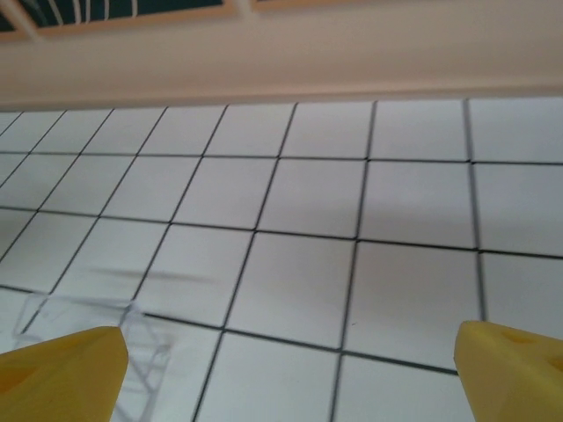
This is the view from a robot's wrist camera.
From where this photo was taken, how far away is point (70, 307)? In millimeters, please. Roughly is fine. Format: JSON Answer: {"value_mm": 341}
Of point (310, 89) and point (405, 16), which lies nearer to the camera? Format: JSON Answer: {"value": "point (405, 16)"}
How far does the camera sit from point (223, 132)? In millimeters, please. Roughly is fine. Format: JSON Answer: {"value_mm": 450}
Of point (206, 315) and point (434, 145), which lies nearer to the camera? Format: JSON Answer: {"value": "point (206, 315)"}
